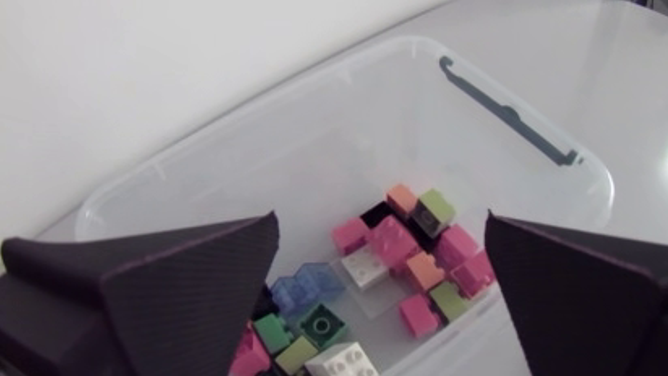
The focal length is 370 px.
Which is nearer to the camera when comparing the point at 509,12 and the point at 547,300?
the point at 547,300

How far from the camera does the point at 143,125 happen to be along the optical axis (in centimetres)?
45.0

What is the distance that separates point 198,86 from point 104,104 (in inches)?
5.30

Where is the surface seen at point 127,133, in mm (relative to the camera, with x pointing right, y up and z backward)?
(-284, 62, -442)

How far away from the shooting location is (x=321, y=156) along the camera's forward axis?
28.0cm

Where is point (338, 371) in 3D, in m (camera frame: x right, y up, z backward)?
(-0.001, -0.126, -0.229)

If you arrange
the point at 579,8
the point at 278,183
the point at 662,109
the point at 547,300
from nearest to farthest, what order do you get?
1. the point at 547,300
2. the point at 278,183
3. the point at 662,109
4. the point at 579,8

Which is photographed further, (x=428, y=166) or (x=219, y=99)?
(x=219, y=99)

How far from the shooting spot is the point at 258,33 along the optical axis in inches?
18.26

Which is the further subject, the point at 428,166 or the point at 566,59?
the point at 566,59

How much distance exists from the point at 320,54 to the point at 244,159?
1.190ft

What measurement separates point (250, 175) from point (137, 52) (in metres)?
0.27

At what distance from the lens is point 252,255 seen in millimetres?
94

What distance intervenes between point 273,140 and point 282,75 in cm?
32.5

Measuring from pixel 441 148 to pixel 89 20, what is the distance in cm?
39.7

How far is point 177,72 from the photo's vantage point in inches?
16.98

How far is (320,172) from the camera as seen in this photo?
29.0 centimetres

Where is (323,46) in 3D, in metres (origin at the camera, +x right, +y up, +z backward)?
(-0.020, 0.220, -0.543)

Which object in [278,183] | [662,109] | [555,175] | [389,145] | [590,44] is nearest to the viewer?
[555,175]

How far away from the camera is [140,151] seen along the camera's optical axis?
0.47m

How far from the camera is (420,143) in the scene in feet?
1.02

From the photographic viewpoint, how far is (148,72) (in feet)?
1.33

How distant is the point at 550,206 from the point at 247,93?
437mm
